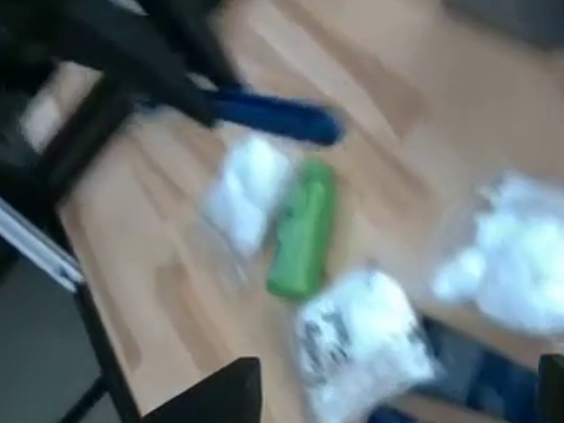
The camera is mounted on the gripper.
Input: Not the length, the width: how wide is the green bottle?
[A] 1.3 inches
[B] 0.1 inches
[C] 0.3 inches
[D] 0.6 inches
Output: A
